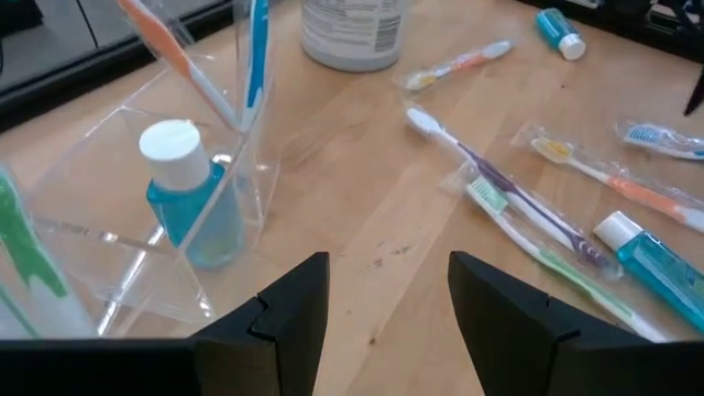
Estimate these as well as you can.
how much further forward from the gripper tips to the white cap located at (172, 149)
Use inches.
For the fingertips to be even with the white cap located at (172, 149), the arm must advance 1.7 inches.
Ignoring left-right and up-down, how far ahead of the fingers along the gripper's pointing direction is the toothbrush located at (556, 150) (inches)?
Along the gripper's pointing direction, the toothbrush located at (556, 150) lies ahead of the fingertips by 8.3 inches.
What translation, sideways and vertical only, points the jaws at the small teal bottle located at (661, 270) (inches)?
You point straight at the small teal bottle located at (661, 270) after moving 7.2 inches right and 2.4 inches down.
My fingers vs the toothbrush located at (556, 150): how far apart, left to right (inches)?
I need to move sideways to line up with the toothbrush located at (556, 150), and the move is 6.5 inches right.
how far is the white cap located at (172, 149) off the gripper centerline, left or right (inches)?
Compared with the fingertips, the white cap located at (172, 149) sits off to the side by 3.3 inches left.
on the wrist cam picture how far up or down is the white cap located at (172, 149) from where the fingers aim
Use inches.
In the gripper's frame, the white cap located at (172, 149) sits relative to its pointing line, up or down, at 1.1 inches up.
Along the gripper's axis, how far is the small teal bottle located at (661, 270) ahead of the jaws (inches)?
The remaining forward travel before the fingers are even with the small teal bottle located at (661, 270) is 3.9 inches.
